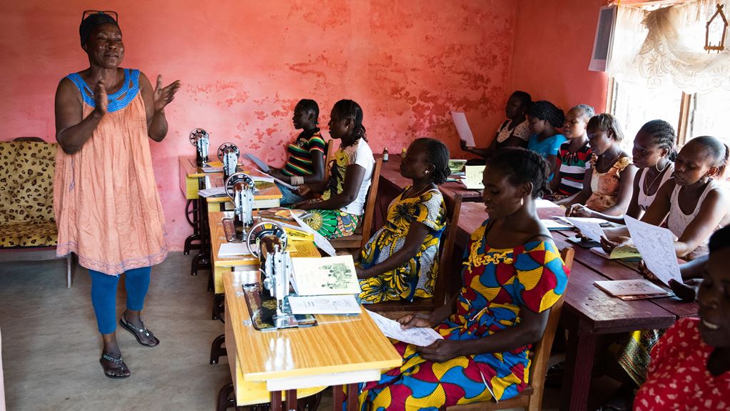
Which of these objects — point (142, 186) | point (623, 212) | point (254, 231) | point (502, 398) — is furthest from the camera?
point (623, 212)

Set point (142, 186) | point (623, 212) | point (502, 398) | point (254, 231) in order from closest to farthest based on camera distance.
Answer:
point (502, 398) < point (254, 231) < point (142, 186) < point (623, 212)

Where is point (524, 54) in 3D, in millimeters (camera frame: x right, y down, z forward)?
(1504, -1416, 5348)

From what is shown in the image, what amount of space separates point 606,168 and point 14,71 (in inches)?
177

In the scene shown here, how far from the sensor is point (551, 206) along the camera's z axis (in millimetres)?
3484

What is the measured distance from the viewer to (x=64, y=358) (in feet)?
10.2

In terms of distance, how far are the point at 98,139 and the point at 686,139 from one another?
140 inches

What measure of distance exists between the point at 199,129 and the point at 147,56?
725mm

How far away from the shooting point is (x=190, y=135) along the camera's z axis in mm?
4789

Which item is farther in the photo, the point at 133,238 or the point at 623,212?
the point at 623,212

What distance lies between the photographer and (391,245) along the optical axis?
8.77ft

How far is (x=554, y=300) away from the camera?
1.79 meters

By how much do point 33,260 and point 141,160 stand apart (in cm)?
224

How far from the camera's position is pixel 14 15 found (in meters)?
4.40

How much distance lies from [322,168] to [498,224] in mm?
2384

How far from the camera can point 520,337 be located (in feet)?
5.99

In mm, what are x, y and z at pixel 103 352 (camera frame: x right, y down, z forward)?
(-1350, 756, 2939)

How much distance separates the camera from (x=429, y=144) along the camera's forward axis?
2627 millimetres

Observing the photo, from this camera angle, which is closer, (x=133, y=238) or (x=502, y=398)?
(x=502, y=398)

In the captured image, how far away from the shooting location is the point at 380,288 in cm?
268

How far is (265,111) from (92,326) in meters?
2.37

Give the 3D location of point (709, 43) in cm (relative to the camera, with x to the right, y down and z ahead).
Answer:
(204, -96, 337)

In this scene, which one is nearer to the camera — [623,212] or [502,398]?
[502,398]
